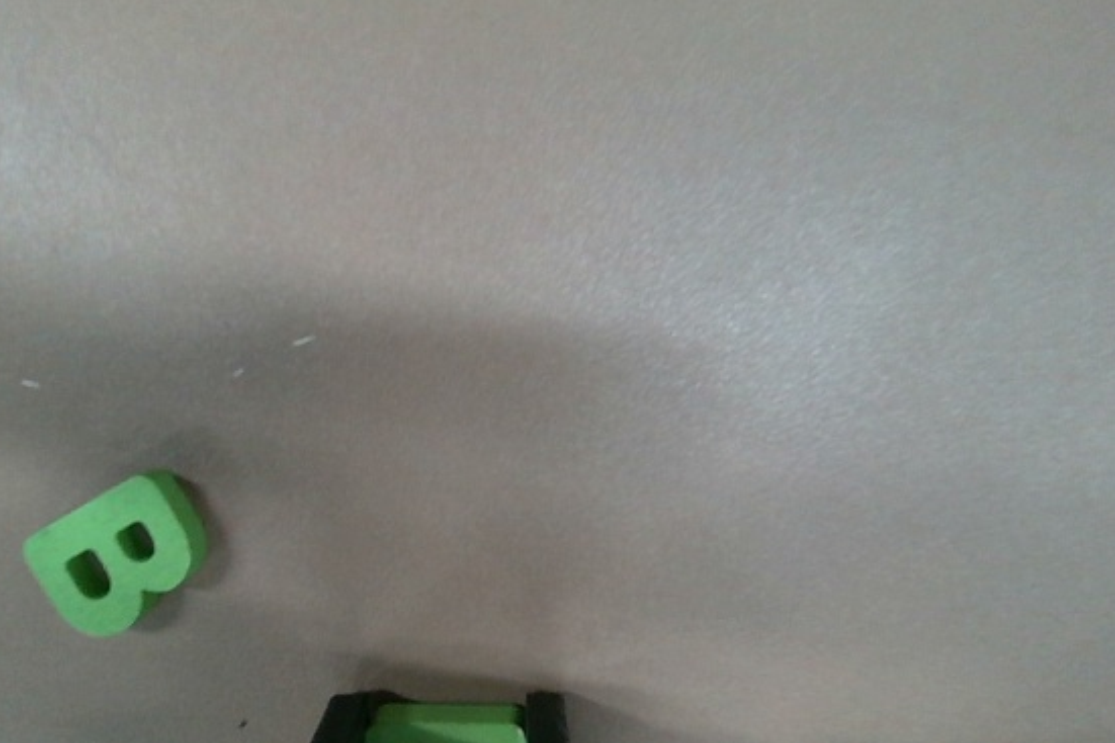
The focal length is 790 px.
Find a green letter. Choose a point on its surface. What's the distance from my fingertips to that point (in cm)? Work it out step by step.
Where the fingertips would meet: at (444, 738), depth ≈ 16.4 cm
Green letter: at (130, 545), depth ≈ 15.1 cm
Forward = object depth - fingertip depth = 15.1 - 16.4 = -1.3 cm
Right of the fingertips ≈ -6.0 cm
Down from the fingertips ≈ -4.2 cm
Straight-line distance = √(forward² + right² + down²) = √((-1.3)² + (-6.0)² + (-4.2)²) = 7.4 cm
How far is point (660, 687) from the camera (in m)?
0.16
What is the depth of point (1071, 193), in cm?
14.1
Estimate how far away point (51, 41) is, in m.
0.14
